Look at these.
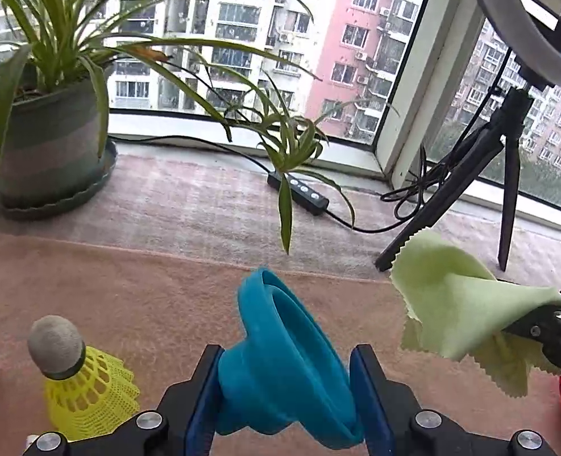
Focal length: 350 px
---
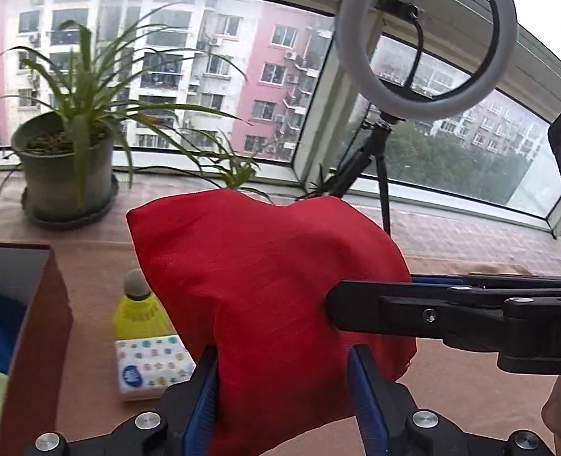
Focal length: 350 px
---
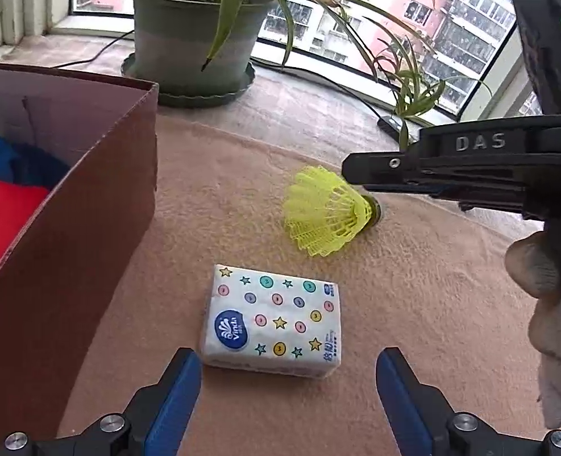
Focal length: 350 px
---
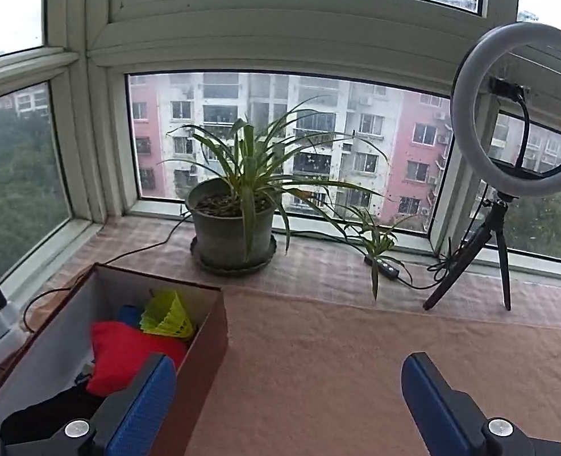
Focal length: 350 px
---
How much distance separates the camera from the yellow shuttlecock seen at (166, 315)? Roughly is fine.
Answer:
Roughly 0.38 m.
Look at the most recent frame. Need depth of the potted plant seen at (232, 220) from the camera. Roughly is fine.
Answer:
Roughly 0.51 m.
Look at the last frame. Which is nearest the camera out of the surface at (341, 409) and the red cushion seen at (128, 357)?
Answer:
Closer: the red cushion seen at (128, 357)
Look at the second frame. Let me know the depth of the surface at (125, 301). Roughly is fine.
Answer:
Estimated at 0.29 m.
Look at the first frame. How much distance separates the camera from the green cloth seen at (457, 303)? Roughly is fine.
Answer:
Maybe 0.14 m.
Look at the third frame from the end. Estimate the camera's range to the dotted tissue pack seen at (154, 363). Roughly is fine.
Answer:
I'd estimate 0.27 m.
